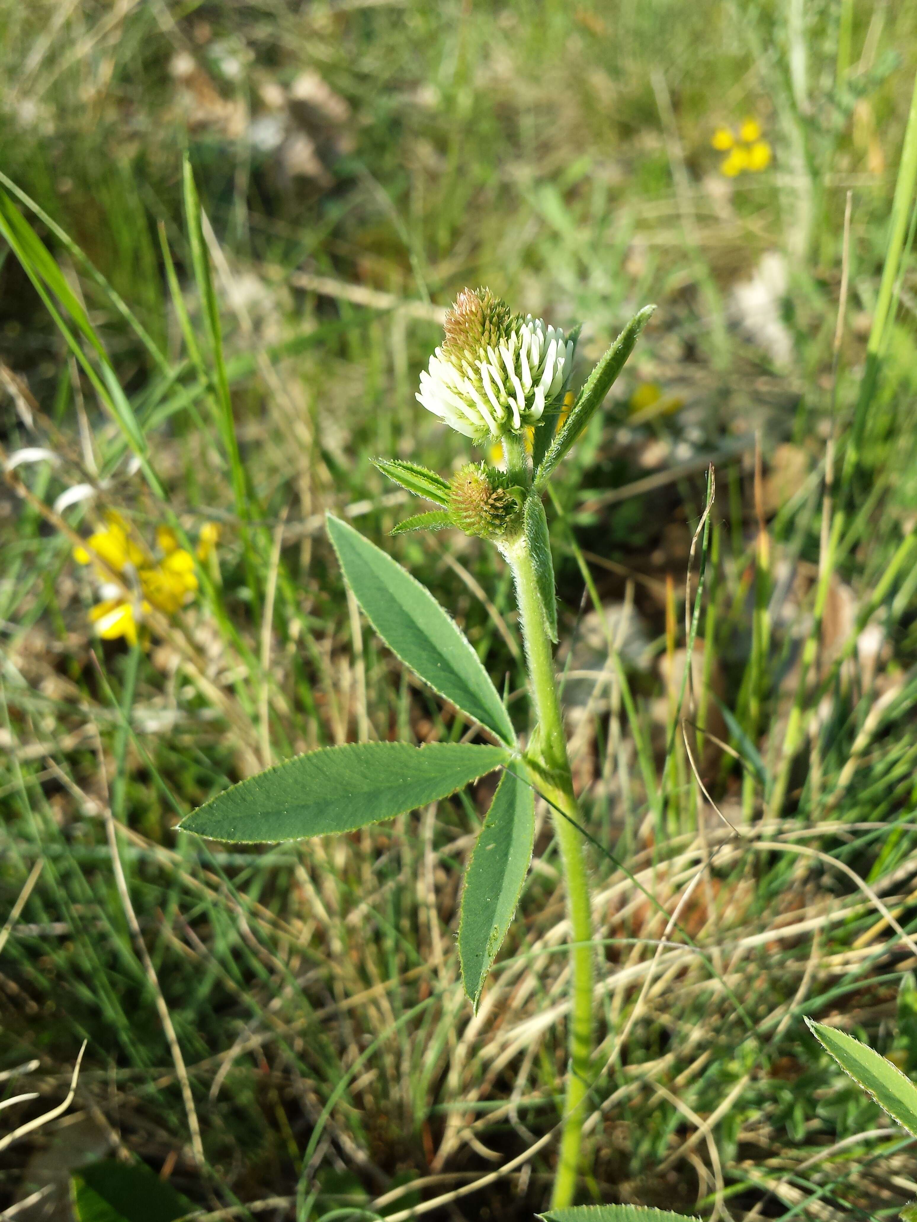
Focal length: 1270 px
How long would the green leaflet near column 340, row 789 be if I held it up to a ruler? Reply in plain English.
5.1cm.
How long would the hairy green stem near column 570, row 859 be if I held it up to a ruler? Reply in plain English.
10.4cm.
How far do you reckon the green leaflet near column 340, row 789 is from the brownish flower head tip near column 482, row 502? Reply in plain English.
It's about 5.1cm.
Tell me if the green leaflet near column 340, row 789 is wider than 3cm.
Nope.
Which is closer: the narrow green leaf near column 215, row 336, the hairy green stem near column 570, row 859? Reply in plain English.
The hairy green stem is closer.
Can you estimate how wide the white clover floret actually is? Reply in plain English.
About 2.2cm, judging by the image.
